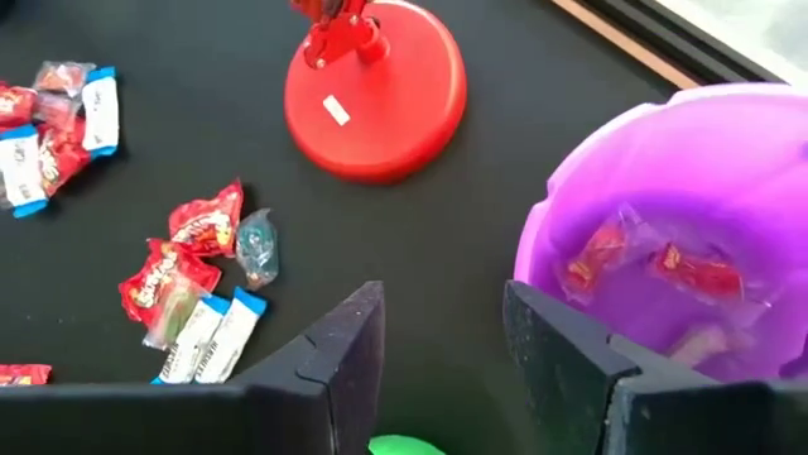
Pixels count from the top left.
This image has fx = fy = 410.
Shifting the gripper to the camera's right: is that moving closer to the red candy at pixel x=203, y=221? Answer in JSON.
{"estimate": "no"}
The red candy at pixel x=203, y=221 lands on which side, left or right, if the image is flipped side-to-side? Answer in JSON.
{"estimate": "right"}
